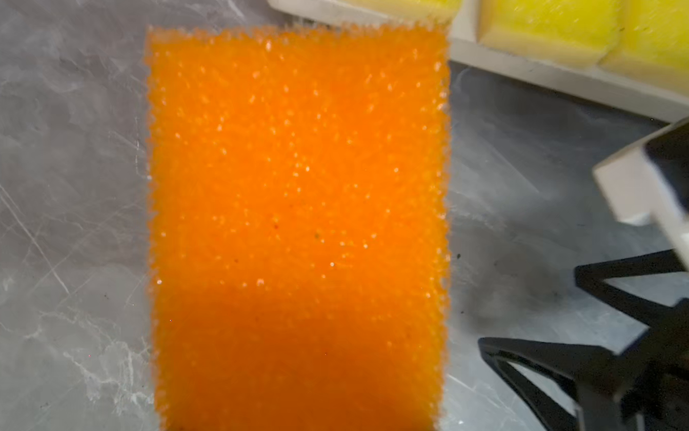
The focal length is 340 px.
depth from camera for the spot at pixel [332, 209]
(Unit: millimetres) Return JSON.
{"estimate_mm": 75}

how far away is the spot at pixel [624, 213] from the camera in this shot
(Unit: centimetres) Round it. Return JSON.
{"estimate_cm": 16}

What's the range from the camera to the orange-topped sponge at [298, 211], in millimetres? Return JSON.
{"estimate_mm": 74}

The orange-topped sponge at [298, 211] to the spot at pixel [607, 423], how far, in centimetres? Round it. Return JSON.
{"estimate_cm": 16}

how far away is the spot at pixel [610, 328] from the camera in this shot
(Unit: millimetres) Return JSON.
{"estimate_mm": 276}

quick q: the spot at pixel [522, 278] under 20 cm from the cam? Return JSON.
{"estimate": false}

